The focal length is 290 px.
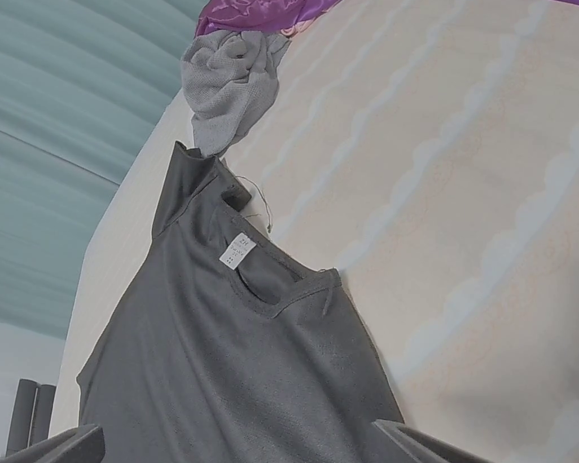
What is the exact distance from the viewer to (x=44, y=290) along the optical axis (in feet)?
5.716

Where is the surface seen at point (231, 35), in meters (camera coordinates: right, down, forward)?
(-0.079, -0.313, 0.424)

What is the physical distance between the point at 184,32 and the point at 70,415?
1681 mm

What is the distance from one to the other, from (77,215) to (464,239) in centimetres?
201.1

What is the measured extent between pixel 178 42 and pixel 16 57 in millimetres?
832

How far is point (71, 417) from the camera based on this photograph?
0.476 meters

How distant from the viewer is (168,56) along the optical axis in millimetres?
1331

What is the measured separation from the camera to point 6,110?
107.3 centimetres

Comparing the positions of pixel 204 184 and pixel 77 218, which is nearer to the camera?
pixel 204 184

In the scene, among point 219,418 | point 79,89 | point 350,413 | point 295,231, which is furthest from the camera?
point 79,89

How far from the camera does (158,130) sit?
3.483 feet

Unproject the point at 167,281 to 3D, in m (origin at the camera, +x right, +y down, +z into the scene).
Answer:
(-0.158, 0.063, 0.353)

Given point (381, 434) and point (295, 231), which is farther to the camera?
point (295, 231)

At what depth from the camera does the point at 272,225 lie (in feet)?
0.896

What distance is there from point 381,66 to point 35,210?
2025 millimetres

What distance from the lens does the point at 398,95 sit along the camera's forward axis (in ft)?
0.768

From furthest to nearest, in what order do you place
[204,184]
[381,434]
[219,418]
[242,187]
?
[204,184] → [242,187] → [219,418] → [381,434]

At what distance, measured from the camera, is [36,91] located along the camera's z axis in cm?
111.1

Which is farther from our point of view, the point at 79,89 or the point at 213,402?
the point at 79,89

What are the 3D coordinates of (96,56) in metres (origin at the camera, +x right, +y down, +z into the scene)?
(-0.898, -0.925, 1.174)

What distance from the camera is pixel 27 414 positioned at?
1296 mm

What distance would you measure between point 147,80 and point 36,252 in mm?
1384

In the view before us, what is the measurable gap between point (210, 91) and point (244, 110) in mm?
74
